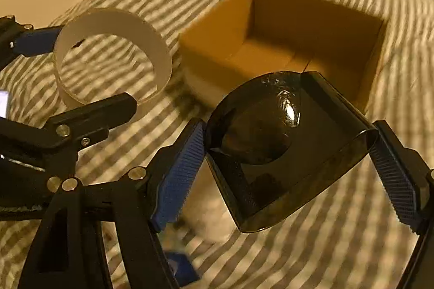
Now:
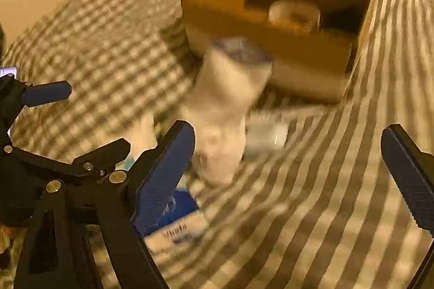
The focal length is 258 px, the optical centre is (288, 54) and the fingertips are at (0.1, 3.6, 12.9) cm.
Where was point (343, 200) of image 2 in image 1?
[336, 277]
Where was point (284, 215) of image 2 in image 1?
[280, 285]
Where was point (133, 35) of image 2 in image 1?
[127, 72]
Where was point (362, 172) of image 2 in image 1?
[356, 250]
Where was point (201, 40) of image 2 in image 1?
[199, 85]
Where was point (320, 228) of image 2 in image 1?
out of view
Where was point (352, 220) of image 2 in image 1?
out of view
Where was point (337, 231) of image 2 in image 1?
out of view
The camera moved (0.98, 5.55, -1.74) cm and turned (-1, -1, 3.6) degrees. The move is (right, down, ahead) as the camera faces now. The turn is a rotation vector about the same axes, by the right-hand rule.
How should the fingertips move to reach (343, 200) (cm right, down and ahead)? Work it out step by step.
In image 1: (336, 277)
Lens distortion: too large to triangulate
Estimated depth ~ 14.6 cm
Right of the camera ~ 3.6 cm
Down from the camera ~ 9.6 cm
Offset = (right, down, depth) - fingertips = (3.6, 9.6, 14.6) - (0.1, 3.6, 12.9) = (3.5, 6.0, 1.7) cm
Between the fingers? no
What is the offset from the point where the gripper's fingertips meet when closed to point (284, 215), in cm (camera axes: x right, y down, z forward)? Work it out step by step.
In image 1: (280, 285)
Lens distortion: too large to triangulate
Estimated depth ~ 15.1 cm
Right of the camera ~ -0.3 cm
Down from the camera ~ 11.0 cm
Offset = (right, down, depth) - fingertips = (-0.3, 11.0, 15.1) - (0.1, 3.6, 12.9) = (-0.4, 7.4, 2.2) cm
Between the fingers? no
